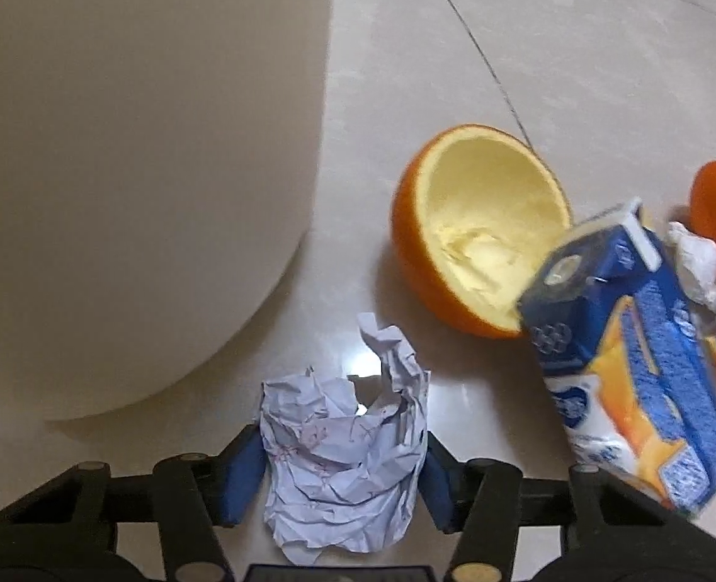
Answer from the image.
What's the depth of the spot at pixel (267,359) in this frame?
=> 7.4 in.
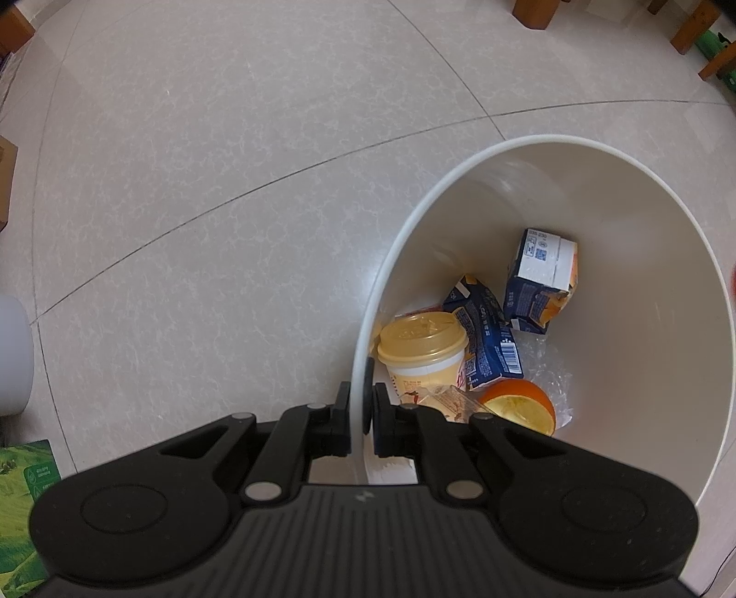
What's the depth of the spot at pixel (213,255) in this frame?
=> 12.9 in.
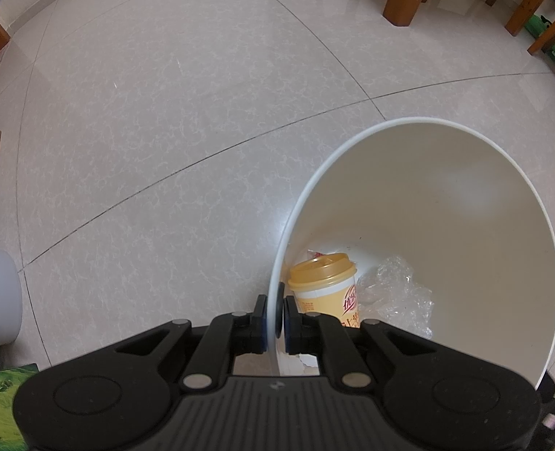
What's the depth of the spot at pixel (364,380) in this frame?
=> 2.3 in.
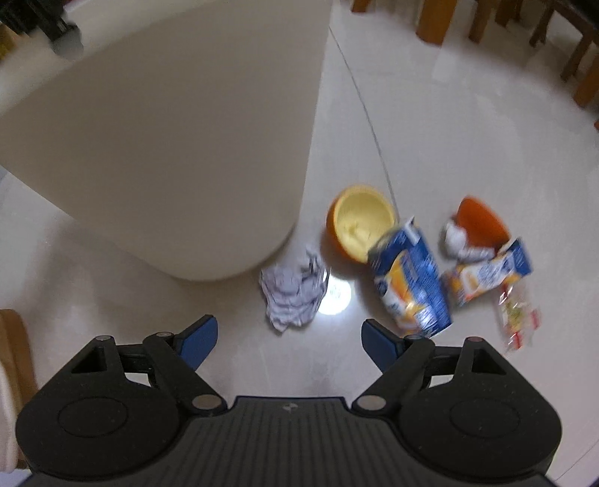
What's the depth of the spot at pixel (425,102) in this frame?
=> 15.8 in.
